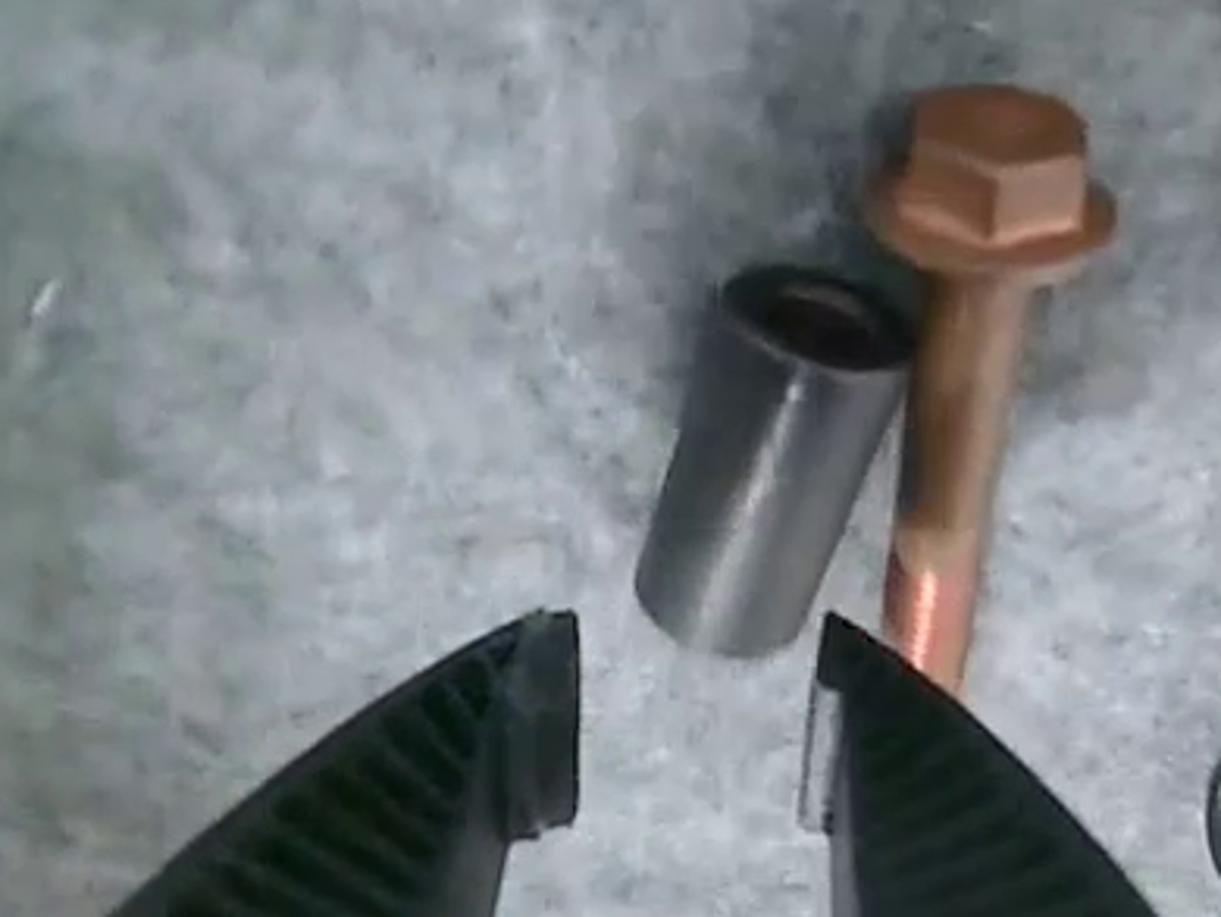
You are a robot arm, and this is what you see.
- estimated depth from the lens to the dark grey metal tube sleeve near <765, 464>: 12.5 centimeters
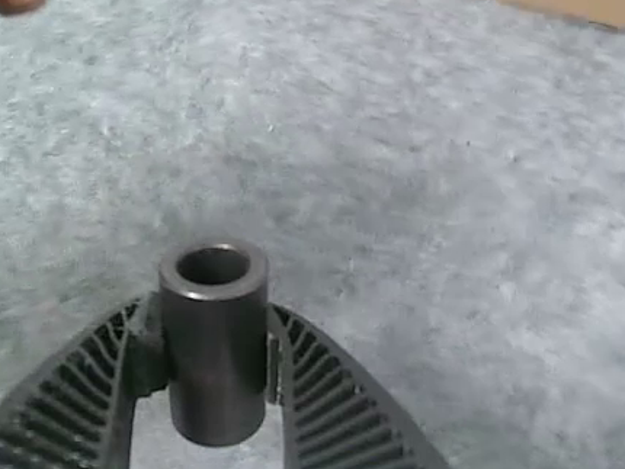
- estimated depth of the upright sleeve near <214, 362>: 12.1 centimeters
